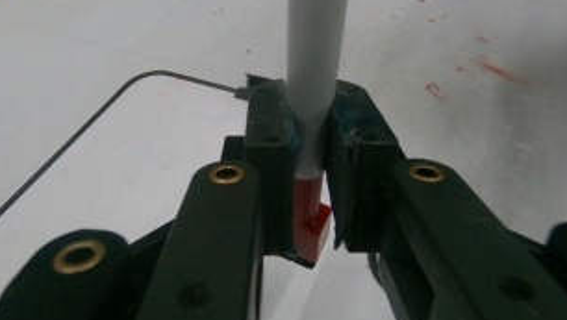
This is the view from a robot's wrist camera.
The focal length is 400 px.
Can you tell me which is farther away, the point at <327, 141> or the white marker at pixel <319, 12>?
point at <327, 141>
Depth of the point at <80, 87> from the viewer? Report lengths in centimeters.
24.0
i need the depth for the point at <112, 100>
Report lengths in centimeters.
22.5
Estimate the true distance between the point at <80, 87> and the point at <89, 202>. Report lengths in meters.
0.092
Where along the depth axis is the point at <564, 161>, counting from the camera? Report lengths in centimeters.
19.7
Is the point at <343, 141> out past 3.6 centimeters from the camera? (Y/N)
Y
